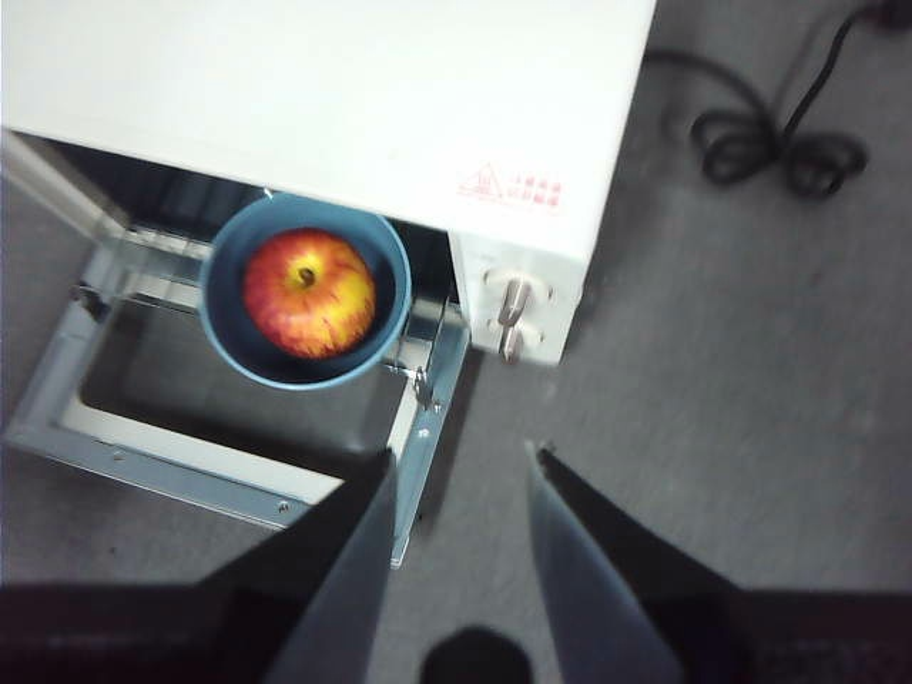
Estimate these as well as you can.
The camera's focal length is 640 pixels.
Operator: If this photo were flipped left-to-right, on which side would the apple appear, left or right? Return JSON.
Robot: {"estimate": "right"}
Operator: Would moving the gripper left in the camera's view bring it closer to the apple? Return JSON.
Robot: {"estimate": "yes"}
